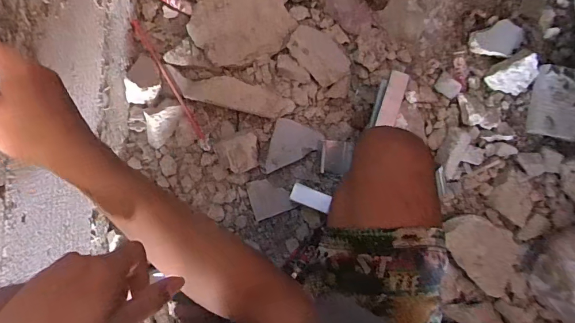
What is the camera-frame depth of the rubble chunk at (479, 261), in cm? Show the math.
Edges: (452, 218), (524, 297)
Actual span across the view ≈ 21.3 cm
Apparent span = sqrt((524 - 452)^2 + (297 - 218)^2) = 107 px
Focal length ≈ 380 px
Depth = focal length * actual span / apparent span = 380 * 21.3 / 107 = 75.6 cm
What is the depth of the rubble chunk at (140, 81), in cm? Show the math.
Edges: (142, 53), (142, 104)
Actual span across the view ≈ 9.7 cm
Apparent span = 104 - 53 = 51 px
Depth = focal length * actual span / apparent span = 380 * 9.7 / 51 = 72.3 cm
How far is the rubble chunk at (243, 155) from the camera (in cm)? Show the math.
Edges: (239, 132), (239, 173)
Actual span across the view ≈ 8.0 cm
Apparent span = 173 - 132 = 41 px
Depth = focal length * actual span / apparent span = 380 * 8.0 / 41 = 74.1 cm
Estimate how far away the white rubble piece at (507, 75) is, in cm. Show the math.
Edges: (485, 83), (537, 55)
Actual span across the view ≈ 12.1 cm
Apparent span = sqrt((537 - 485)^2 + (83 - 55)^2) = 59 px
Depth = focal length * actual span / apparent span = 380 * 12.1 / 59 = 77.9 cm
